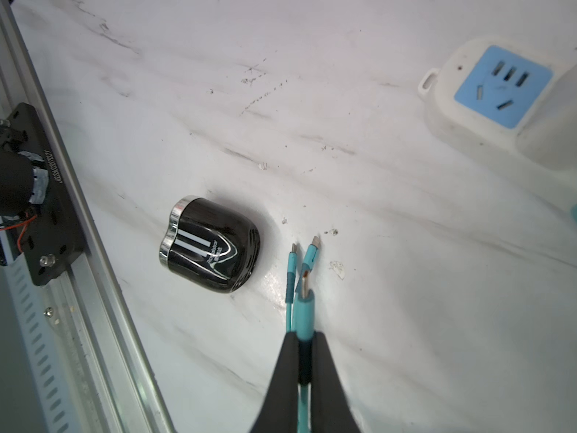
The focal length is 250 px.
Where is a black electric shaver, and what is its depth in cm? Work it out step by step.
Pixel: (209, 249)
Edge pixels: (167, 227), (255, 264)
Apparent span = √((255 − 167)² + (264 − 227)²) = 95 px
Real span ≈ 6.7 cm
Depth = focal length × real span ÷ apparent span = 250 × 6.7 ÷ 95 = 17.6 cm
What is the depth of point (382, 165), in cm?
16.9
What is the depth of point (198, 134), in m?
0.215
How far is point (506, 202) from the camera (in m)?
0.146
